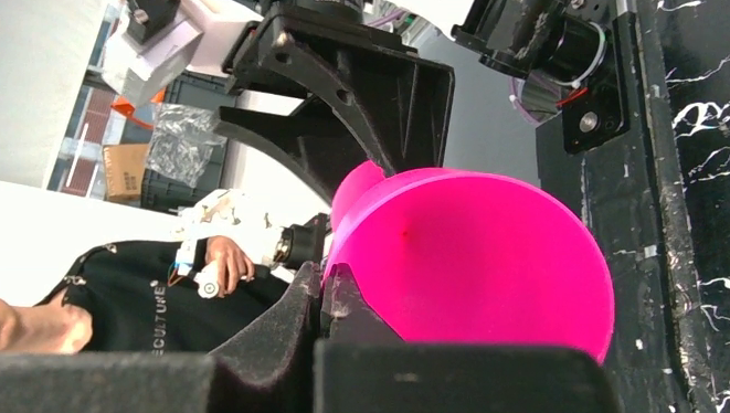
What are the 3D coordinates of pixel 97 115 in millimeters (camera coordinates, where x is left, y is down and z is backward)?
(1384, -472, -2429)

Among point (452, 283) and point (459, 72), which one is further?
point (459, 72)

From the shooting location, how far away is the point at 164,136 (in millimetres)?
2147

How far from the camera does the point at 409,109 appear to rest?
24.3cm

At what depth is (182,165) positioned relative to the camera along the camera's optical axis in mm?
2156

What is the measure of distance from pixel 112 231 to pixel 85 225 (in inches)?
4.27

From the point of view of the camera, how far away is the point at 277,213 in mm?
1172

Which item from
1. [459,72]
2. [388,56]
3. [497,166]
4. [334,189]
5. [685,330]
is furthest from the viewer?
[459,72]

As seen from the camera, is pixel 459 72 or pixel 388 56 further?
pixel 459 72

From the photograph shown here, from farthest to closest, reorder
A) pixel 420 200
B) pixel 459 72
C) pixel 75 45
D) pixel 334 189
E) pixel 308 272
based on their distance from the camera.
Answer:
pixel 75 45 → pixel 459 72 → pixel 334 189 → pixel 420 200 → pixel 308 272

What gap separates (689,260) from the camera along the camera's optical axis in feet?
1.21

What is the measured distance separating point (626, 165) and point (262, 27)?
360 millimetres

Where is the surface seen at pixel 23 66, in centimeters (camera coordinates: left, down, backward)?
(171.1, -70.1, -233.5)

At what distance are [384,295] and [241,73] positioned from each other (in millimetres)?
139

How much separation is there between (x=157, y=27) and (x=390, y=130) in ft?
0.39

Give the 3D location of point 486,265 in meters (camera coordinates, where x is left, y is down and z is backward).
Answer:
(-0.048, 0.024, -0.192)

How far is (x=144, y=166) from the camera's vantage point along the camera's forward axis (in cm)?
224.2

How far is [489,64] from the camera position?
1.486ft

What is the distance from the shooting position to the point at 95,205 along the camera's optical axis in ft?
6.79

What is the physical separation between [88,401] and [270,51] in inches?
7.86

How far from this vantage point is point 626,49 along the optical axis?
0.46 m

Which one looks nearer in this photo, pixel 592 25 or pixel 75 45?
pixel 592 25

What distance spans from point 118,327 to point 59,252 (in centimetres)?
130.6
